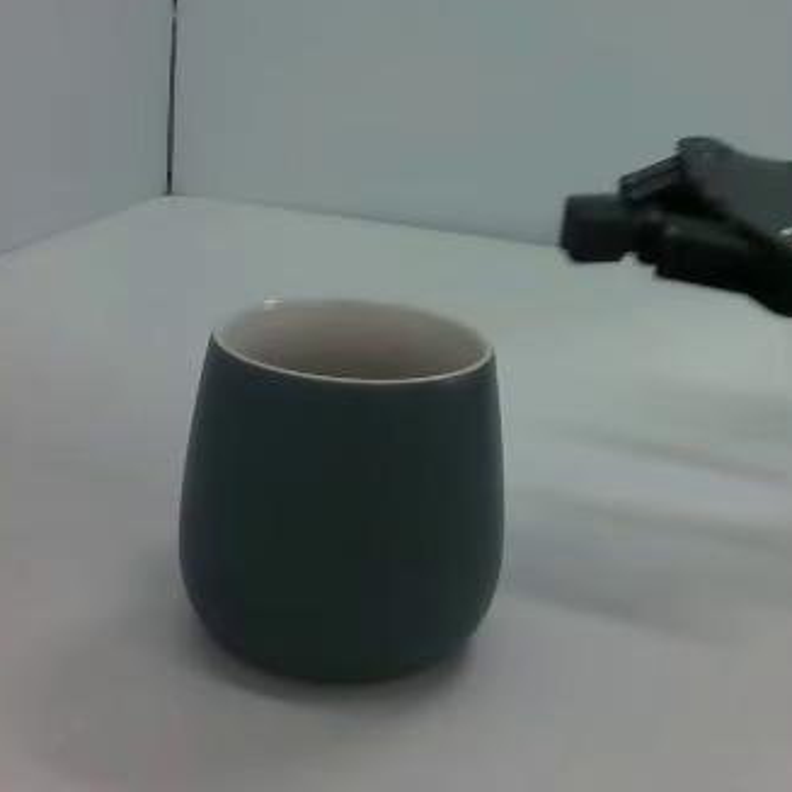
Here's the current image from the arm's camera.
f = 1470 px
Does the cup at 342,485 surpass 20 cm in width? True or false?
false

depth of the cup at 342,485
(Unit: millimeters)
I'd estimate 390 mm.

